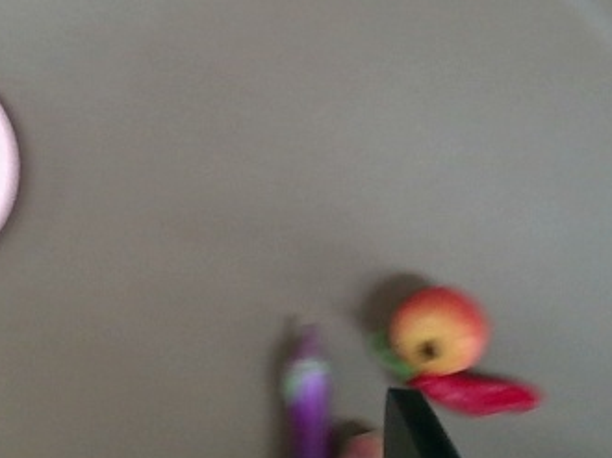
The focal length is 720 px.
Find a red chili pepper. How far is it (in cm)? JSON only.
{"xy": [470, 394], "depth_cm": 64.9}
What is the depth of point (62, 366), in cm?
64.9
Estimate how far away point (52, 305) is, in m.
0.641
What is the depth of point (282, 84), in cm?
64.0
